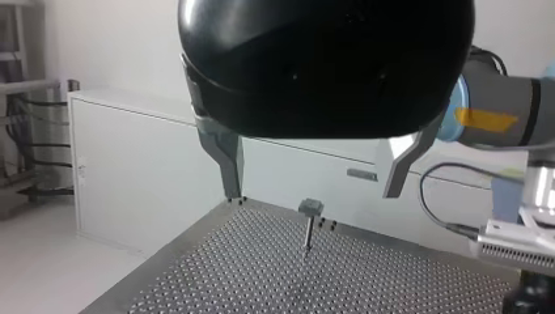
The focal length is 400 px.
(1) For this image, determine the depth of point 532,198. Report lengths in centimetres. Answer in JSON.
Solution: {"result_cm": 40.3}
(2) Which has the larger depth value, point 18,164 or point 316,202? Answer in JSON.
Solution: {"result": "point 18,164"}
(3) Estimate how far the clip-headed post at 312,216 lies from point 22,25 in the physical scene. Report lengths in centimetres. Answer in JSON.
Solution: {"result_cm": 193.5}
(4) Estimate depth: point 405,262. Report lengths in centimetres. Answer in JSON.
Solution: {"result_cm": 84.9}
